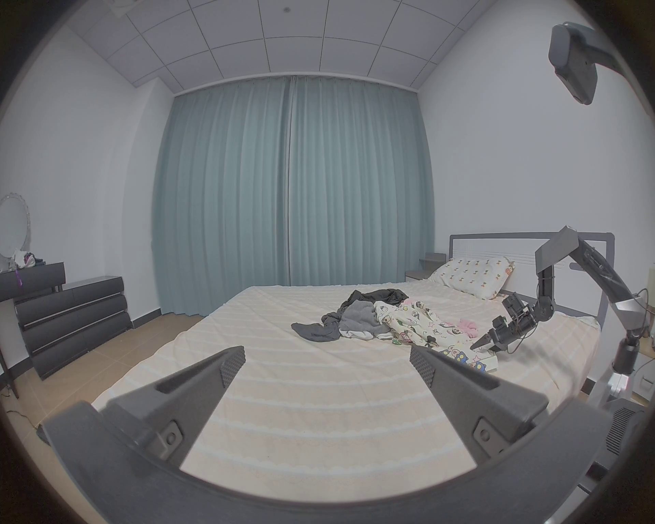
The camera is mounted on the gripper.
From the viewpoint of this photo, point column 288, row 296 is 1.19 meters away.
The z-distance from the camera to point column 278, row 245 is 1.71 meters.
Point column 282, row 164 sits 1.63 meters from the camera.
A straight line from point column 339, row 241 to point column 282, row 164 would be 0.97 meters long.
